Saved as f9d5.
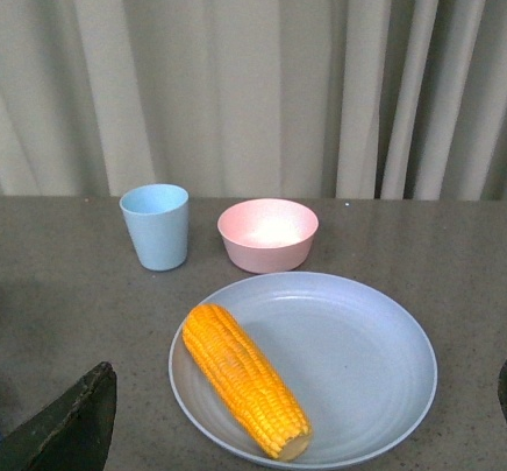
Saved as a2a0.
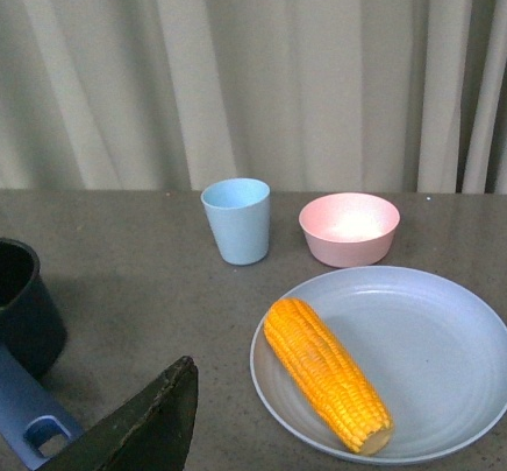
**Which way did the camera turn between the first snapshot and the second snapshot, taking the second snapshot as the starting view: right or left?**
Right

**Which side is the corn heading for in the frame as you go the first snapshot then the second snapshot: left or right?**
Right

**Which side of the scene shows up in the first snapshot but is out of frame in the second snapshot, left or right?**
Right

